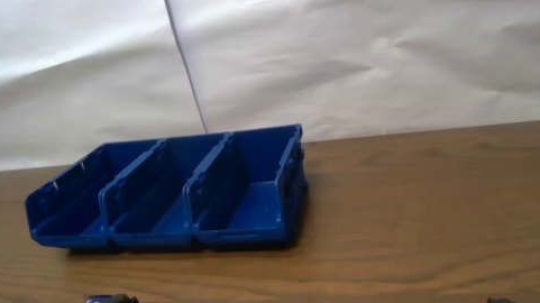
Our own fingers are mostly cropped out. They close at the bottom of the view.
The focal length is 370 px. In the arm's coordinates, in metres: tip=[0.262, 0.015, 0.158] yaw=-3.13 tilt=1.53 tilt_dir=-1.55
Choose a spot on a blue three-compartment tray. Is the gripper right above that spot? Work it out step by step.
Blue three-compartment tray: at (171, 189)
Spot straight below the gripper: below the picture
Offset right in the picture: about -0.228 m
Offset up in the picture: about 0.355 m
Picture right, in the arm's axes = (cos(yaw), sin(yaw)) = (cos(-3.13), sin(-3.13)) = (-1.000, -0.012)
Picture up, in the arm's axes = (-sin(yaw), cos(yaw)) = (0.012, -1.000)
Move = offset right * picture right + offset up * picture up = -0.228 * (-1.000, -0.012) + 0.355 * (0.012, -1.000) = (0.232, -0.352) m
New position = tip + move = (0.262, 0.015) + (0.232, -0.352) = (0.494, -0.337) m
Distance to move = sqrt(0.232^2 + (-0.352)^2) = 0.422 m
Lined up (within 0.02 m)? 0.422 >= 0.02, so no
